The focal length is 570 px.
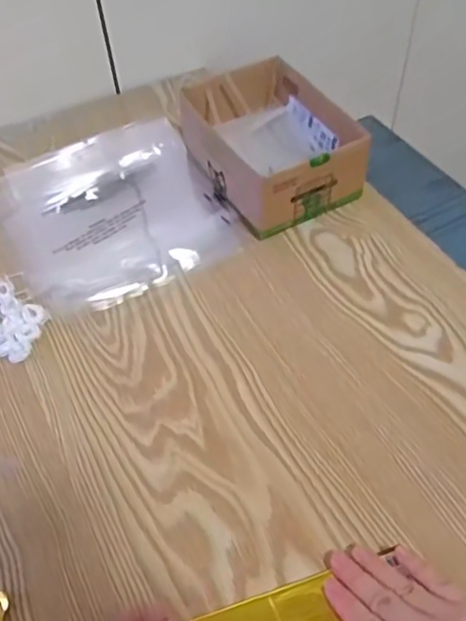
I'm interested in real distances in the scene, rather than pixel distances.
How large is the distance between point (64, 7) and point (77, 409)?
497mm

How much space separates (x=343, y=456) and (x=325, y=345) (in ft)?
0.361

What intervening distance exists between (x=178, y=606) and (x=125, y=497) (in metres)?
0.092

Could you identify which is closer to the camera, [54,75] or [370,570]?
[370,570]

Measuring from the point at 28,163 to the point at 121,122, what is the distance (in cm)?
13.0

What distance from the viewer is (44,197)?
0.657 metres

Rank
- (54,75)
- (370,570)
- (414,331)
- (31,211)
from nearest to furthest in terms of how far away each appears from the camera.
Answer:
(370,570), (414,331), (31,211), (54,75)

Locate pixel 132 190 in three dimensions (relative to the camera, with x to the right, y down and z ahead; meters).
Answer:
(-0.111, -0.128, 0.660)

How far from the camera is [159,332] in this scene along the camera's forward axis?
522 mm

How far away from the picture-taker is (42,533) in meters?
0.399

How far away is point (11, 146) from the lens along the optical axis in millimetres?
728

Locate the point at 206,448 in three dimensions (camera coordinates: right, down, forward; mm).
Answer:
(-21, 109, 437)

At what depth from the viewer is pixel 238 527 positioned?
0.393 metres

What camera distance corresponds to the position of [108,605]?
0.358m

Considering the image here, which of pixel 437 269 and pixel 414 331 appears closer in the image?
pixel 414 331

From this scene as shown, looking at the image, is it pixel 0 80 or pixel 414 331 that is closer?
pixel 414 331

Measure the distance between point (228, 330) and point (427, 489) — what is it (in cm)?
21.6

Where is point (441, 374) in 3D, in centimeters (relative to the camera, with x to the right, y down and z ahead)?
(17.2, 5.5, 47.5)

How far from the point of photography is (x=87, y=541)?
39.3cm

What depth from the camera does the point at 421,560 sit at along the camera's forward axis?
358mm

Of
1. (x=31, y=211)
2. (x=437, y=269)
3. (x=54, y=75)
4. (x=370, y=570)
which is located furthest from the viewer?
(x=54, y=75)

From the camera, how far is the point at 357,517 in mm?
395

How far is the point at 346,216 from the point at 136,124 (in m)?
0.299
